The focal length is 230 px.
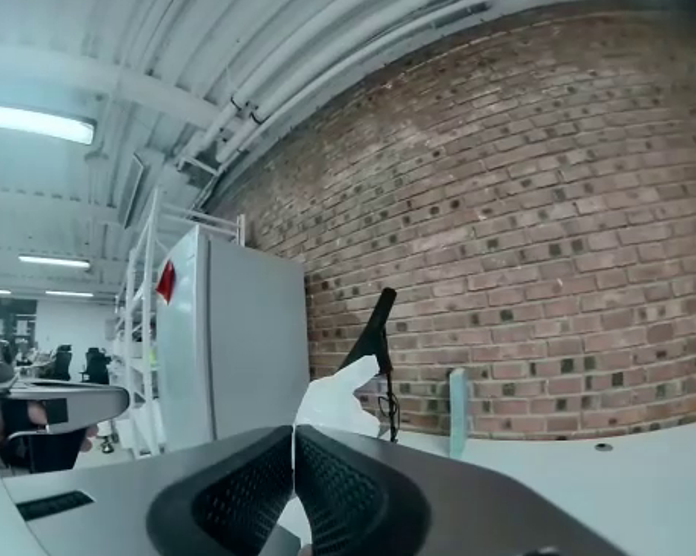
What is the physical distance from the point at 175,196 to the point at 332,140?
5.124 feet

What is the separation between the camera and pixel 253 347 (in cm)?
74.5

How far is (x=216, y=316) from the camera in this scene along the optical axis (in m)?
0.65

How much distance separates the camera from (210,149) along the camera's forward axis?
1423 millimetres

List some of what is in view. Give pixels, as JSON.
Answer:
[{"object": "white wad", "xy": [335, 403]}]

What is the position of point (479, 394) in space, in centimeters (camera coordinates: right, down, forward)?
(44.7, 36.2, 67.2)

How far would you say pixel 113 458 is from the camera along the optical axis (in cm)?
98.1

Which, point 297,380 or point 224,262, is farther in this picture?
point 297,380

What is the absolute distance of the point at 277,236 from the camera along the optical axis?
132.9 cm

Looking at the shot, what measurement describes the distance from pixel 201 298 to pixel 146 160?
1.71m

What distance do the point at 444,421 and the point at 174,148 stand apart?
2.64 metres

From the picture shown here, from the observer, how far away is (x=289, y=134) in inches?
56.59

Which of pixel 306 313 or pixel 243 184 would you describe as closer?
pixel 306 313

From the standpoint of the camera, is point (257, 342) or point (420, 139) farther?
point (420, 139)

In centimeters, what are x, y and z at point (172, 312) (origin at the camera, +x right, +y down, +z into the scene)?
(-64.2, 11.3, 68.6)

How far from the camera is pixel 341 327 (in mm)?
999

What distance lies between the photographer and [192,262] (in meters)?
0.64

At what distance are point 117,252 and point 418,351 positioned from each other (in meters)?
4.64
